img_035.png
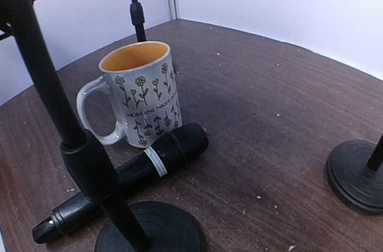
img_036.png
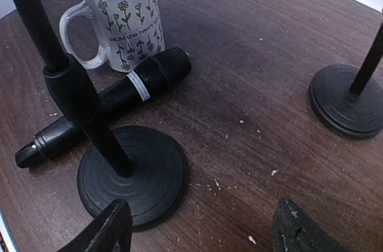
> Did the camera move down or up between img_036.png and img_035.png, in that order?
Up
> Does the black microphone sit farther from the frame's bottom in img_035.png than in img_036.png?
No
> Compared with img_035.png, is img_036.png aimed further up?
No
